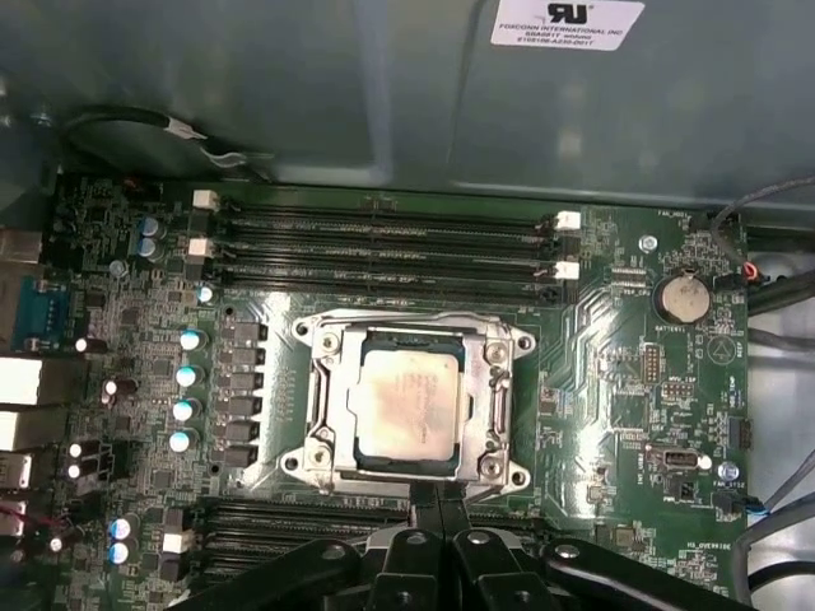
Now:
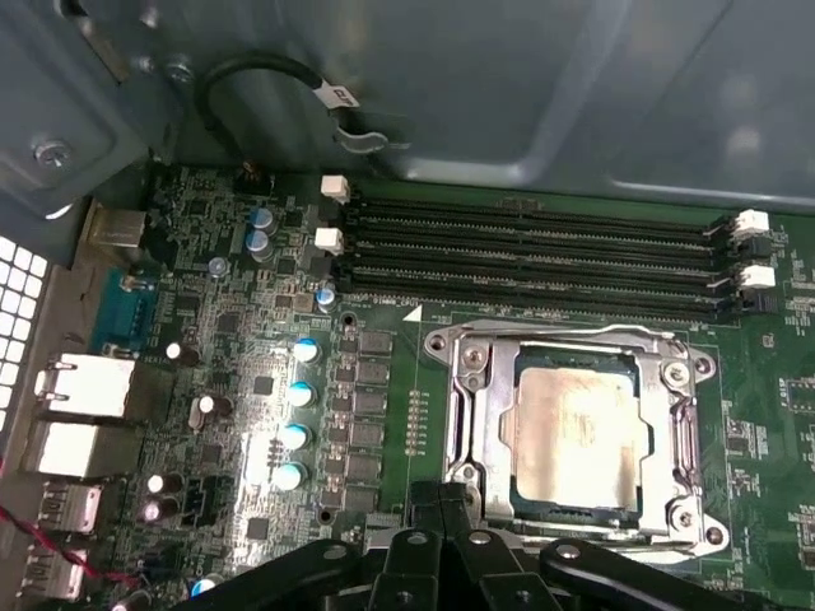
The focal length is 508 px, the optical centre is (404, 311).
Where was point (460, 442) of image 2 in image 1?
[317, 410]
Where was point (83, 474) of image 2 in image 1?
[11, 448]
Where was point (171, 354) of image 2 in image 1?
[79, 348]
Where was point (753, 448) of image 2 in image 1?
[560, 410]
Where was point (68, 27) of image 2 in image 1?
out of view
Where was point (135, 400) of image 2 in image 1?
[48, 389]
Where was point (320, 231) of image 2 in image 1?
[192, 241]
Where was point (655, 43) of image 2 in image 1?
[425, 100]
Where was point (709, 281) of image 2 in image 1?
[535, 271]
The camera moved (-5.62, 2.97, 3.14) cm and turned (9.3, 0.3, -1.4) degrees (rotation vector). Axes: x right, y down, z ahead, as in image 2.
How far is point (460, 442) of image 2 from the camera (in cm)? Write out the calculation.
In image 1: (317, 410)
Lens distortion: small
Corrected for the turn = (317, 410) rotated by (-9.3, -0.3, 1.4) degrees = (307, 497)
Disparity in x = 307 − 460 = -153 px
Pixels from centre = 307 − 404 = -97 px
Depth = (focal length × move right − pixels from centre × move ahead) / disparity = (508 × (-5.62) − (-97) × 3.14) / (-153) = (-2854.96 − (-304.58)) / (-153) = -2550.38 / (-153) = 16.7 cm
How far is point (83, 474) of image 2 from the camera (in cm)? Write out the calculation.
In image 1: (11, 448)
Lens distortion: small
Corrected for the turn = (11, 448) rotated by (-9.3, -0.3, 1.4) degrees = (-21, 532)
Disparity in x = -21 − 83 = -104 px
Pixels from centre = -21 − 404 = -425 px
Depth = (focal length × move right − pixels from centre × move ahead) / disparity = (508 × (-5.62) − (-425) × 3.14) / (-104) = (-2854.96 − (-1334.5)) / (-104) = -1520.46 / (-104) = 14.6 cm
